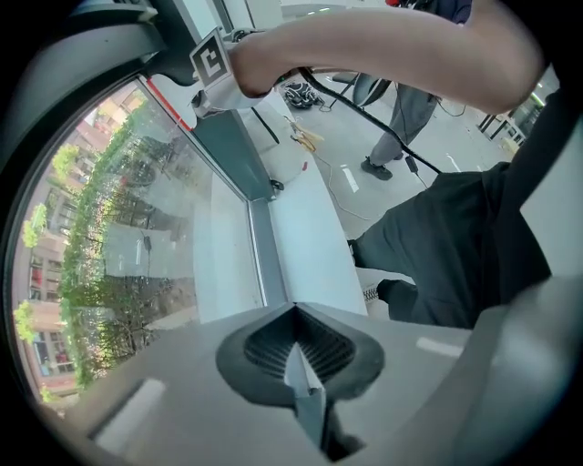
Relative to the camera, the point at column 239, row 156 sits at a depth of 37.0 cm.
A string stretched from the point at column 209, row 126 to the point at column 301, row 239 would measure 50.2 cm.
The vector from the point at column 368, row 142 to the point at column 261, row 238 has a length of 145.9 cm.
The point at column 301, row 177 sits 66.9 cm from the camera.
